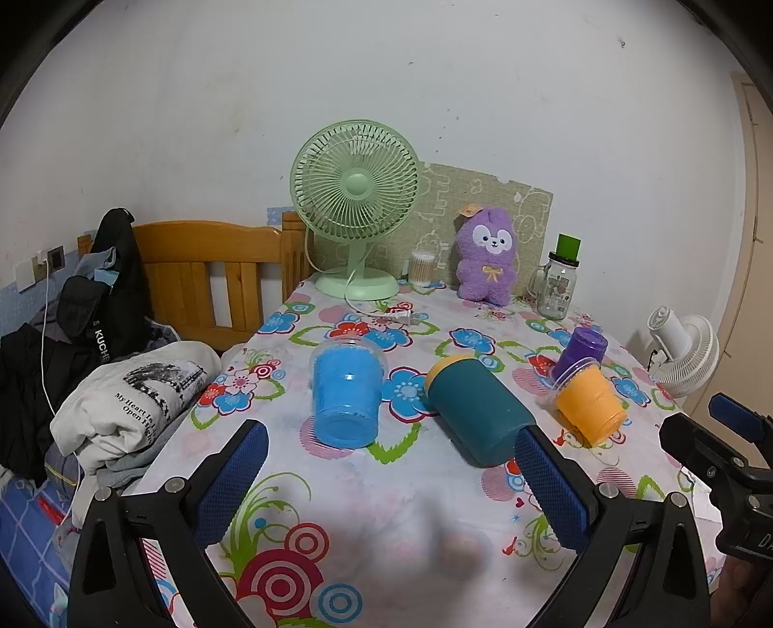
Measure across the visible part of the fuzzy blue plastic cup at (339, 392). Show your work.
True size ≈ 5.9 cm
Edges: (312, 392), (380, 392)
Size in pixels = 380 − 312 = 68 px
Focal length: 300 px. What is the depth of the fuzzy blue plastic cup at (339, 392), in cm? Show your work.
Distance from the camera = focal length × true size / size in pixels = 300 × 5.9 / 68 = 26.0 cm
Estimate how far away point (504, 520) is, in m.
0.187
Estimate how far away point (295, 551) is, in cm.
15.3
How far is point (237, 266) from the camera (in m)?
0.664
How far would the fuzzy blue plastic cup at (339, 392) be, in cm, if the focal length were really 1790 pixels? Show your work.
Distance from the camera = focal length × true size / size in pixels = 1790 × 5.9 / 68 = 155.3 cm
